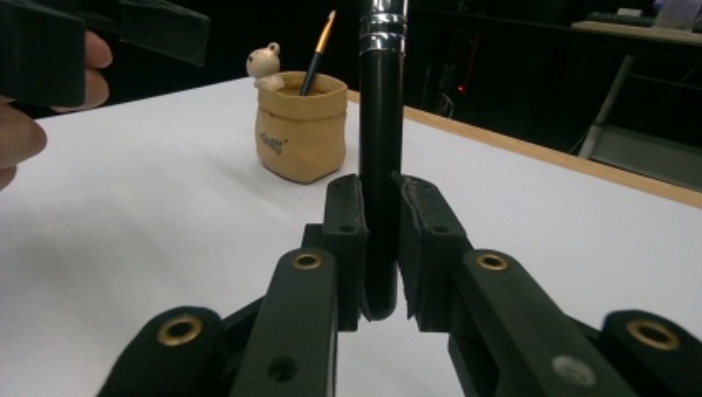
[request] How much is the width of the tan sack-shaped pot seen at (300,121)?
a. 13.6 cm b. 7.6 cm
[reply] b
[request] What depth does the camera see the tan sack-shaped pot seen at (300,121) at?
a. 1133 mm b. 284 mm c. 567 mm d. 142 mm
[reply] b
